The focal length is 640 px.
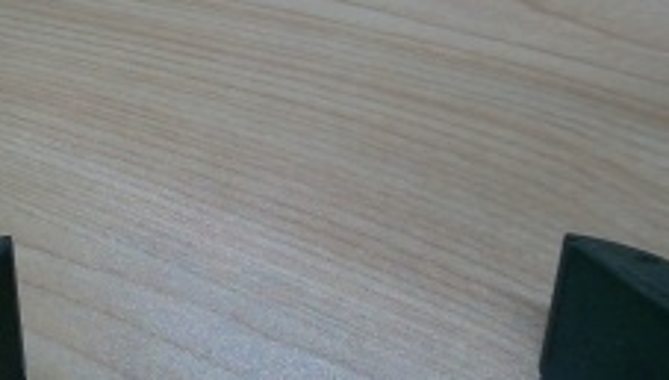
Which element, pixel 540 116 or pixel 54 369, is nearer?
pixel 54 369

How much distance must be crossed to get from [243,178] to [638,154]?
75 millimetres

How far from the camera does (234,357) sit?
11.4 centimetres

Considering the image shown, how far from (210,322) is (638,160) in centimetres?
8.4

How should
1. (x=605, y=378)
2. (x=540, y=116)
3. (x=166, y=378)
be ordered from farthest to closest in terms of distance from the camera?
(x=540, y=116), (x=166, y=378), (x=605, y=378)

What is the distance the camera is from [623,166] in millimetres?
127

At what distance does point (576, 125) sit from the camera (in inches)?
5.26

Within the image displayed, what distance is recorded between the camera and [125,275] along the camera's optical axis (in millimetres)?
126

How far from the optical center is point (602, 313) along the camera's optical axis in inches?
3.26

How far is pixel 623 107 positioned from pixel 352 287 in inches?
2.49

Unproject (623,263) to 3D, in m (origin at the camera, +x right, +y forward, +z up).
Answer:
(0.034, 0.084, -0.009)

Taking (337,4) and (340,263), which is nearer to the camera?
(340,263)

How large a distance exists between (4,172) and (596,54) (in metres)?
0.135

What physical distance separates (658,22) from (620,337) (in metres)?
0.089

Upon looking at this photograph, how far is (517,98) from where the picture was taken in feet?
0.456

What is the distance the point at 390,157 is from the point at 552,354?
50 mm

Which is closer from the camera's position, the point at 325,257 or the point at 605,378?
the point at 605,378

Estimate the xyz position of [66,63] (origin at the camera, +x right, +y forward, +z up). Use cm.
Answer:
(-7.3, 16.7, 3.5)

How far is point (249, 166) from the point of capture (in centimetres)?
13.8

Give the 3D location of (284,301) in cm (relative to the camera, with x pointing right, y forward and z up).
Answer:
(-1.0, 11.9, -2.1)

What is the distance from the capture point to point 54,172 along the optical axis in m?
0.145

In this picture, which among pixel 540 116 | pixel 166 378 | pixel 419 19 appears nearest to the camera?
pixel 166 378

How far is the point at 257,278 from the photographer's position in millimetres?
122
